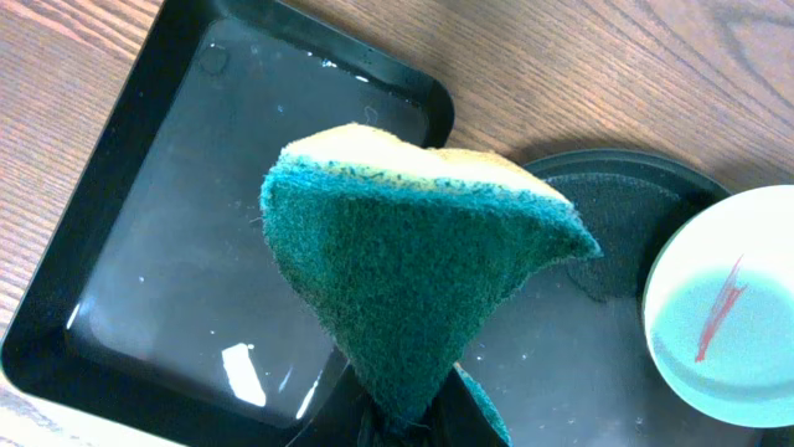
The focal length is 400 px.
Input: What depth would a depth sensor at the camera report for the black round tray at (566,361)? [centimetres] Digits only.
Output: 31.4
